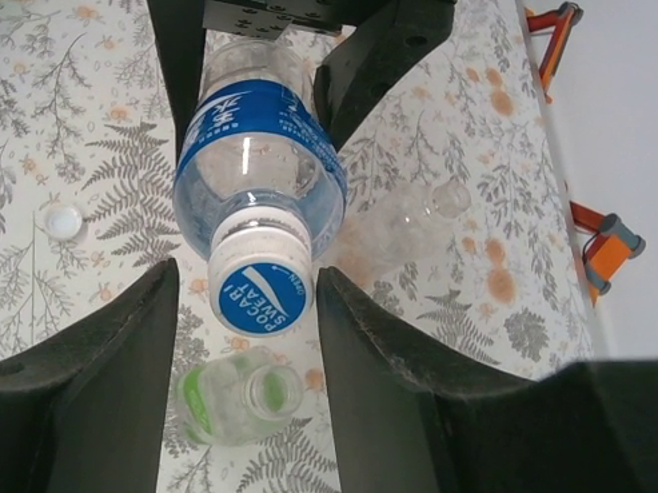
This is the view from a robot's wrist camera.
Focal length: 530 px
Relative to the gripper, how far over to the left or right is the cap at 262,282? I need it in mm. About 4 mm to the right, I think.
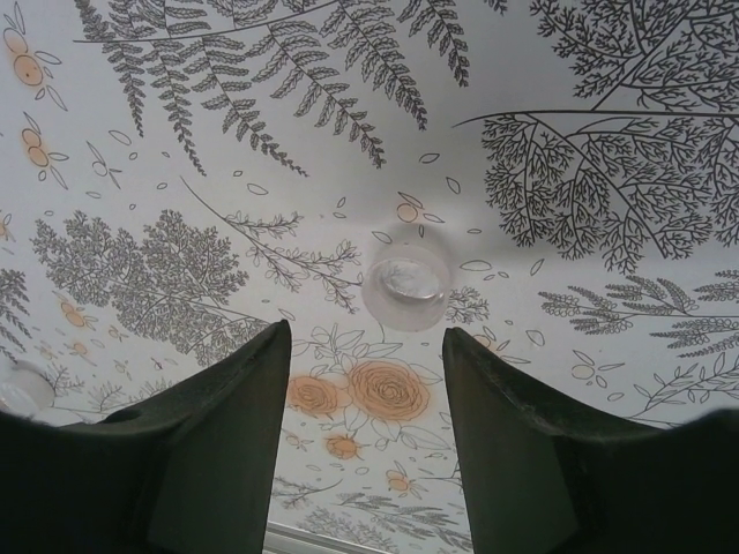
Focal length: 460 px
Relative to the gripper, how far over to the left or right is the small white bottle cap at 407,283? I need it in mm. About 15 mm to the right, I think.
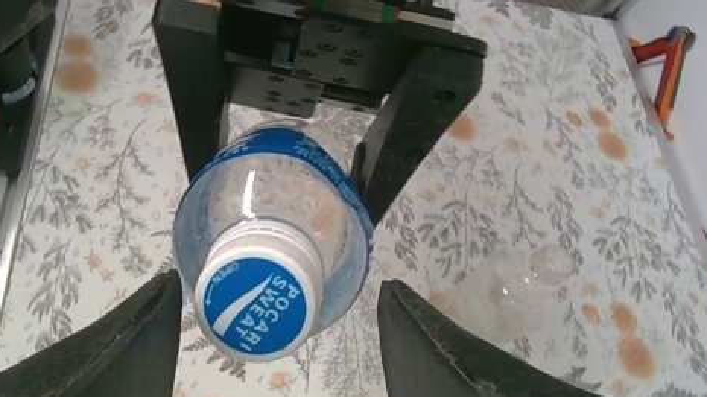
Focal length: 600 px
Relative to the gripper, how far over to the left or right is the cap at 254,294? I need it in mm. About 6 mm to the left, I think.
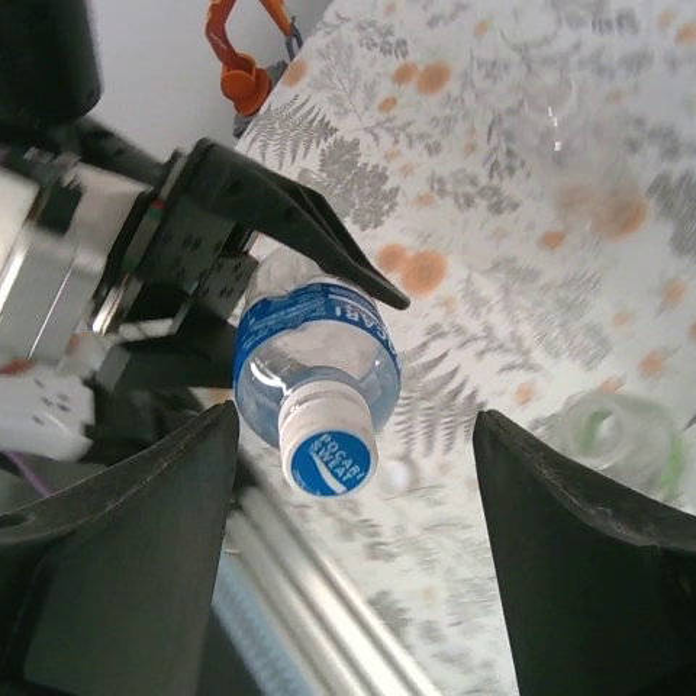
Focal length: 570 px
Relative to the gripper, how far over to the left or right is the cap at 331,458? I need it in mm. About 8 mm to the left, I think.
